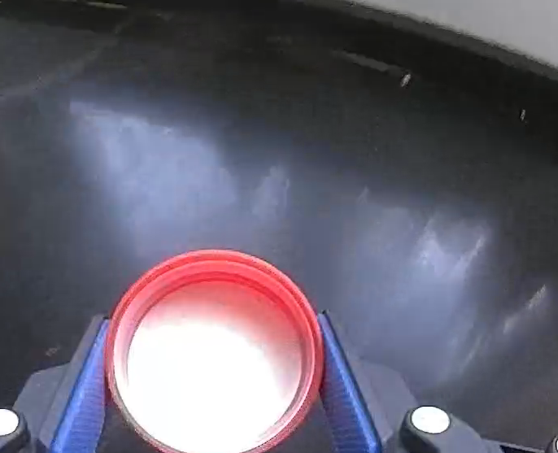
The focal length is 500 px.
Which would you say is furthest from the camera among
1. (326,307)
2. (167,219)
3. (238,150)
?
(238,150)

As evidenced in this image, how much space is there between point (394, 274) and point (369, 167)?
0.248 feet

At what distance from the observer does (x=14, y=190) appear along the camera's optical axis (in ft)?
0.955

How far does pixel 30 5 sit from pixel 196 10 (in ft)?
0.609

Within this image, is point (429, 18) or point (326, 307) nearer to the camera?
point (326, 307)

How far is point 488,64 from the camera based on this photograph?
33.4 centimetres

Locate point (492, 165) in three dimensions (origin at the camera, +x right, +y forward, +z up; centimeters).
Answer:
(14.8, 31.9, 4.0)

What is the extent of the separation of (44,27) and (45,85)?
9.3cm

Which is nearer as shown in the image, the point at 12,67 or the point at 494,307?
the point at 494,307

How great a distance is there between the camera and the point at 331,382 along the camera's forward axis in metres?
0.103

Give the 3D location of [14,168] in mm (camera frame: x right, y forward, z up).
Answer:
(-178, 301, 38)

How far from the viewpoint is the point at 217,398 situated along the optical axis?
0.103 metres

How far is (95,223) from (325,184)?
141mm

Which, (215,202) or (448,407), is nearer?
(448,407)

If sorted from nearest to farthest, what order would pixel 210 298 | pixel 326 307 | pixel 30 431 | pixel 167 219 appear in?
1. pixel 30 431
2. pixel 210 298
3. pixel 326 307
4. pixel 167 219

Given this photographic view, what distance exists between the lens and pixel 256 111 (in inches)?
13.25

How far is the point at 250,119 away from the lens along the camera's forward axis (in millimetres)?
332

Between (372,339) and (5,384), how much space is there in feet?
0.633

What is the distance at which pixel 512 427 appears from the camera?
224 millimetres

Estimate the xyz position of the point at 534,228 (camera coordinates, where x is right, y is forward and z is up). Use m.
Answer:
(0.165, 0.292, -0.002)

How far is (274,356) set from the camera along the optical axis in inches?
4.35

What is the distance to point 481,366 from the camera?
0.795 feet

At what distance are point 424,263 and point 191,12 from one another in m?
0.281
